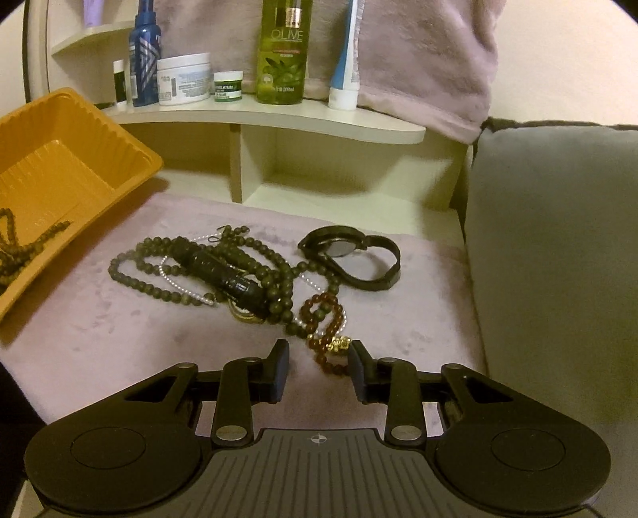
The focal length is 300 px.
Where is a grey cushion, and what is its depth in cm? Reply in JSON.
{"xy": [552, 218], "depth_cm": 13.1}
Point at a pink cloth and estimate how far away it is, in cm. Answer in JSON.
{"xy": [96, 337], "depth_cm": 16.1}
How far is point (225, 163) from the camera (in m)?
0.371
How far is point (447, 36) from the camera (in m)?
0.195
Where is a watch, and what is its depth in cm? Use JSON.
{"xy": [324, 243], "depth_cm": 22.0}
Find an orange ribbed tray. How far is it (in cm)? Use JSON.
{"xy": [76, 177], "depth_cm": 26.0}
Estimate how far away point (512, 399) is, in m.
0.062
